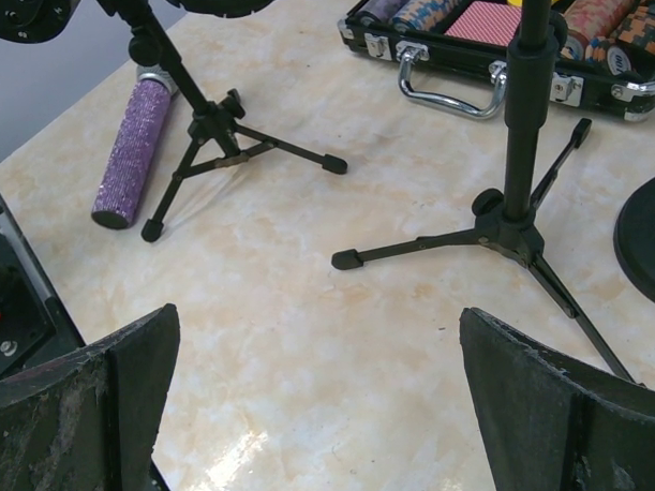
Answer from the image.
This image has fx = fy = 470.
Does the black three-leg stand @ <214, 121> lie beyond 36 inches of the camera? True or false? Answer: false
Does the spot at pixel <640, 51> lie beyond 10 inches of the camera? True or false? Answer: true
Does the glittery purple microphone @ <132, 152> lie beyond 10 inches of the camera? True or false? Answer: true
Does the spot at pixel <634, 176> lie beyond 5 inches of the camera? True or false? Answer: true
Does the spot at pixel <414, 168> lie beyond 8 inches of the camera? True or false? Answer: true
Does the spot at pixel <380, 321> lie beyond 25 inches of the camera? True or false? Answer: false
